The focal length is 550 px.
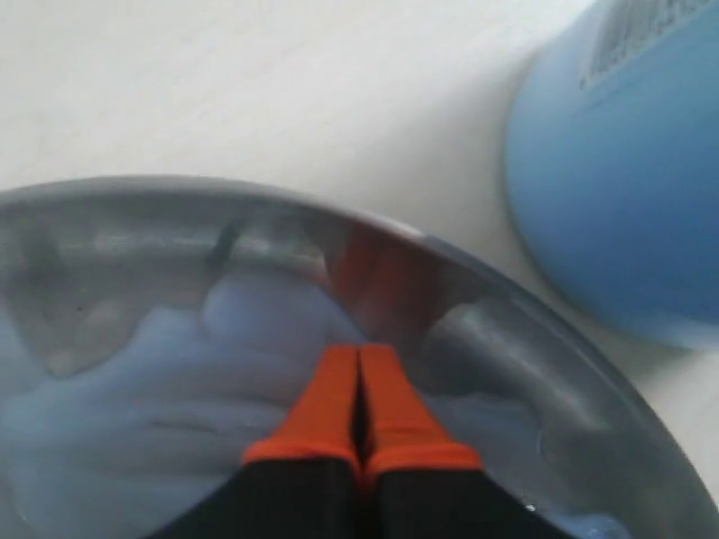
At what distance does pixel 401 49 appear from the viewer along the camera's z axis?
13.4 centimetres

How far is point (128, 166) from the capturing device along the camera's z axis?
4.87 inches

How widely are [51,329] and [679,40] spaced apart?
0.409ft

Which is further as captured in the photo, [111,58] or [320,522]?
[111,58]

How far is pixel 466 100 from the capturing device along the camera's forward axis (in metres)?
0.135

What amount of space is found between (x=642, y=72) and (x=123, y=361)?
11.2 cm

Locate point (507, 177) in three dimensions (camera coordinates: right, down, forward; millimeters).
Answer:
(35, -16, 131)

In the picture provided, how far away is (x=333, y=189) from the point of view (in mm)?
128

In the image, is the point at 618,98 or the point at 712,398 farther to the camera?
the point at 712,398

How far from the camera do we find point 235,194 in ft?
0.402

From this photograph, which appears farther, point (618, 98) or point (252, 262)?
point (252, 262)

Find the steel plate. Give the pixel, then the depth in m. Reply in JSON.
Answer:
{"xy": [510, 310], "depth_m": 0.128}

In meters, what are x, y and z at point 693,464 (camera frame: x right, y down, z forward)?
(0.082, 0.054, 0.137)

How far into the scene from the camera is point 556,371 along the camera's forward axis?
5.06 inches

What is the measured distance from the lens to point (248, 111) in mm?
129

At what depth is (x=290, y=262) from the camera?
0.125 metres

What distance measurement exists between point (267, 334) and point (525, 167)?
6.7cm
